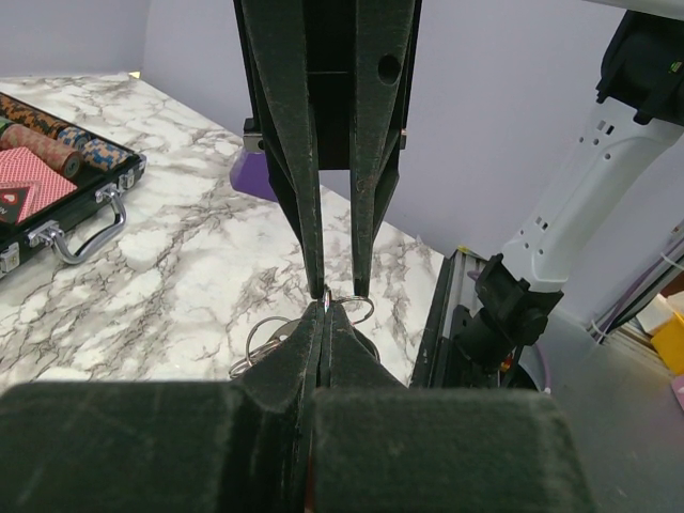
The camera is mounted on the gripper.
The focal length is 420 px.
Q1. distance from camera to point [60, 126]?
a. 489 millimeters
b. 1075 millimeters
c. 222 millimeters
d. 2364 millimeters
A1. a

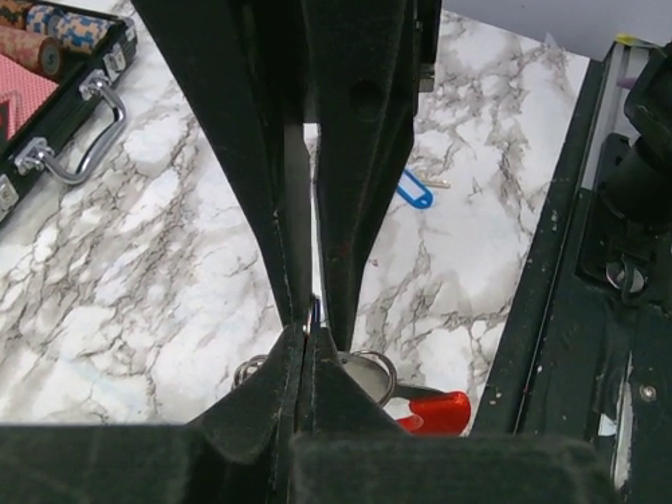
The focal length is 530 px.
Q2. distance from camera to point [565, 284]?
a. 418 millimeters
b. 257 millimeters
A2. a

